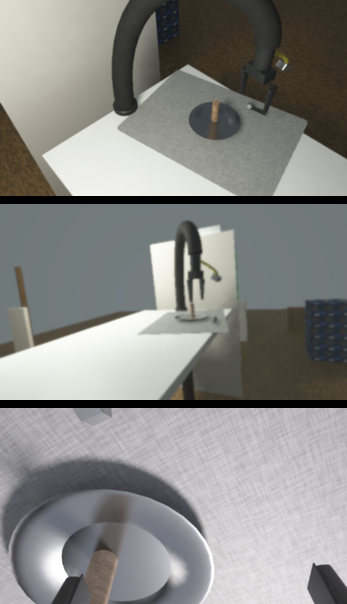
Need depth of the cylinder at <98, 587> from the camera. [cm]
The estimated depth of the cylinder at <98, 587> from the camera is 22.6 cm.
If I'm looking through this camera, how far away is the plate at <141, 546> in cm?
The estimated depth of the plate at <141, 546> from the camera is 25.7 cm.
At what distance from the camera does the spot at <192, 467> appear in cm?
The spot at <192, 467> has a depth from the camera of 21.9 cm.
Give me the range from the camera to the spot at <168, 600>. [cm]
The z-distance from the camera to the spot at <168, 600> is 28.7 cm.
